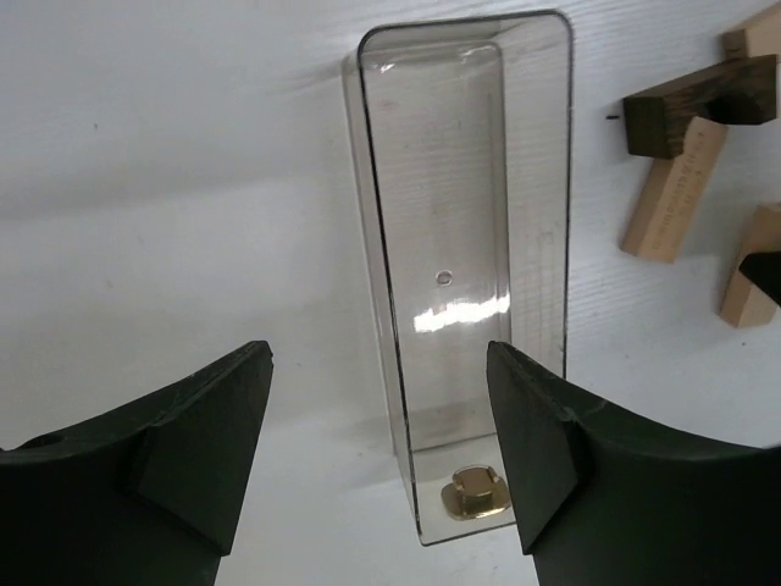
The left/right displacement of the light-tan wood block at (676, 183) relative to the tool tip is 154 millimetres to the right.
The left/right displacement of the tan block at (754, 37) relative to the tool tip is 179 millimetres to the right.
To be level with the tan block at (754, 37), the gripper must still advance 158 millimetres.
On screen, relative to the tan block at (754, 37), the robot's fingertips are lower.
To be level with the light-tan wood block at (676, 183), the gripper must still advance 121 millimetres.
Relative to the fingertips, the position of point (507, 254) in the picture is higher.
